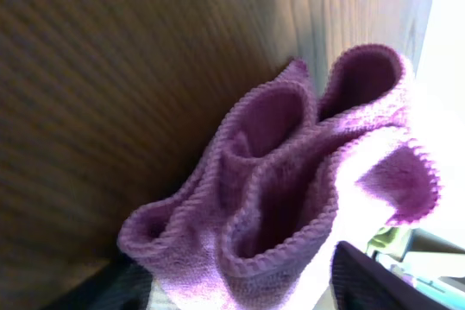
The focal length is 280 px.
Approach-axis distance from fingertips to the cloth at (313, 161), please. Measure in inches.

Around 0.4 in to go.

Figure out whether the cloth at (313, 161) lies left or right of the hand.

The cloth at (313, 161)? right.

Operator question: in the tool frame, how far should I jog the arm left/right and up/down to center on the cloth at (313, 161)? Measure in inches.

Move the gripper 1.0 in to the right and 1.2 in up.

